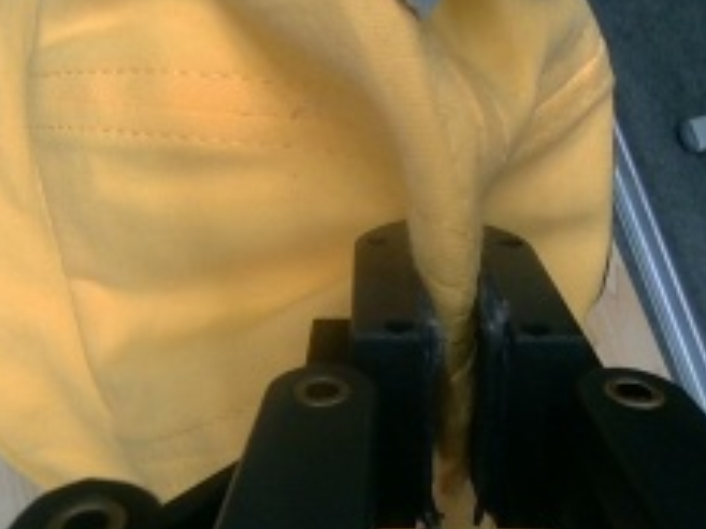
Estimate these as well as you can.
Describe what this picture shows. A black two-fingered gripper is pinching a fold of a yellow, stitched fabric item.
Q: distance between point (559, 311) and the point at pixel (204, 137)? (Unit: cm) 7.7cm
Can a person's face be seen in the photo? No, there isn't one.
From the camera's point of view, which is nearer: point (336, 201) or point (675, 411)? point (675, 411)
Point (365, 408) is less than 10cm from camera, true? yes
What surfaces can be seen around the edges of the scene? There is a pale wood-like surface, with a metal strip and a dark floor to the right.
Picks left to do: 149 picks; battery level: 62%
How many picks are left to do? 149 picks
